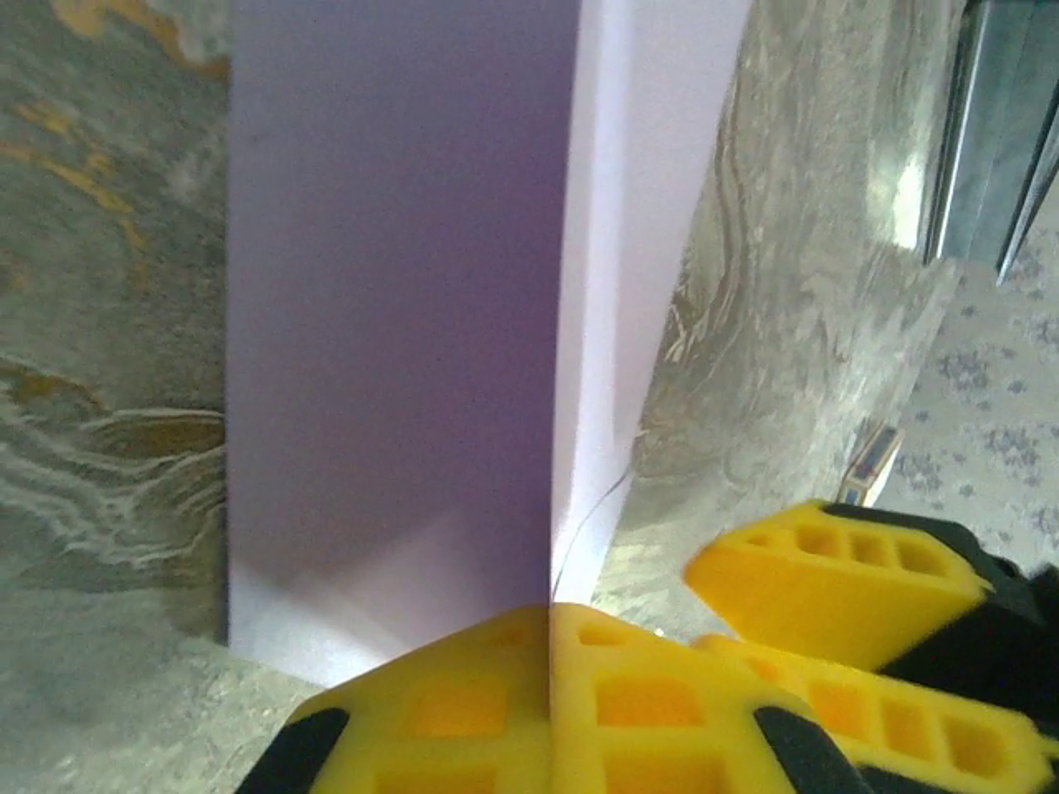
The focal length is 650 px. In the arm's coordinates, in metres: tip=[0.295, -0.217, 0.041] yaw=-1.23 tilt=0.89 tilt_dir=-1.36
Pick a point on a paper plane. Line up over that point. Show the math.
Paper plane: at (397, 331)
Where the gripper would land: (416, 552)
Error right in the picture ~ -0.003 m
Error up in the picture ~ 0.043 m
Picture right, in the arm's axes = (cos(yaw), sin(yaw)) = (cos(-1.23), sin(-1.23)) = (0.334, -0.942)
Picture up, in the arm's axes = (-sin(yaw), cos(yaw)) = (0.942, 0.334)
Move = error right * picture right + error up * picture up = -0.003 * (0.334, -0.942) + 0.043 * (0.942, 0.334) = (0.040, 0.017) m
New position = tip + move = (0.295, -0.217) + (0.040, 0.017) = (0.335, -0.200) m
Distance to move = sqrt(0.040**2 + 0.017**2) = 0.043 m
Lined up already (within 0.02 m)? 0.043 >= 0.02, so no
